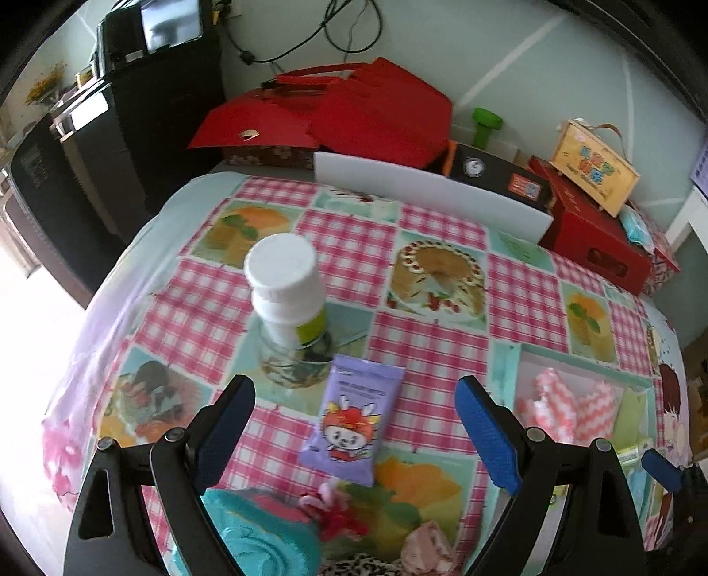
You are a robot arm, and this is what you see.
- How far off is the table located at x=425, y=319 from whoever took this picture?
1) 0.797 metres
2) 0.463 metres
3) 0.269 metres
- 3)
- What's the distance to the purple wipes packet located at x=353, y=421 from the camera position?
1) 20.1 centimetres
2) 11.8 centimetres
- 1)
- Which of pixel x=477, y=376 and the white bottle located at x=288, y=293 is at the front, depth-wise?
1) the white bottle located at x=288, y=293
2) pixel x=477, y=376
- 1)
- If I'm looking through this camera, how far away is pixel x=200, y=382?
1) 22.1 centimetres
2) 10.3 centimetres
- 1)
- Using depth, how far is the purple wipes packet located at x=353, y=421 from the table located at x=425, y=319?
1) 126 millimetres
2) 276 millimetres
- 1)
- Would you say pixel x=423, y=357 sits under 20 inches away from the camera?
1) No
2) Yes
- 2)
